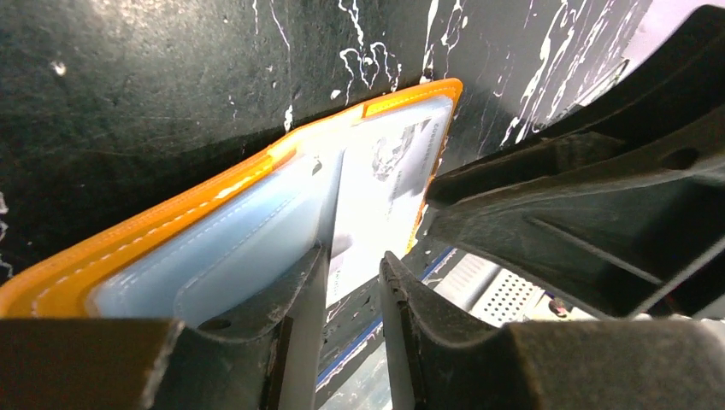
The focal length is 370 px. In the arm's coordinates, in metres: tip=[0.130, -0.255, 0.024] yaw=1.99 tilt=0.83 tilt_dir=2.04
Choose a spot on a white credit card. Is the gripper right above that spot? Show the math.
White credit card: pixel (393, 147)
Spot straight below the gripper: (344, 248)
Gap right in the picture ≈ 0.027 m
Gap up in the picture ≈ 0.037 m
Picture right, in the arm's axes = (cos(yaw), sin(yaw)) = (cos(1.99), sin(1.99)) = (-0.407, 0.913)
Picture up, in the arm's axes = (-sin(yaw), cos(yaw)) = (-0.913, -0.407)
Move = gap right * picture right + gap up * picture up = 0.027 * (-0.407, 0.913) + 0.037 * (-0.913, -0.407) = (-0.045, 0.010) m
New position = tip + move = (0.130, -0.255) + (-0.045, 0.010) = (0.085, -0.245) m
Length of the move = sqrt((-0.045)^2 + 0.010^2) = 0.046 m
Lined up (within 0.02 m)? 0.046 >= 0.02, so no
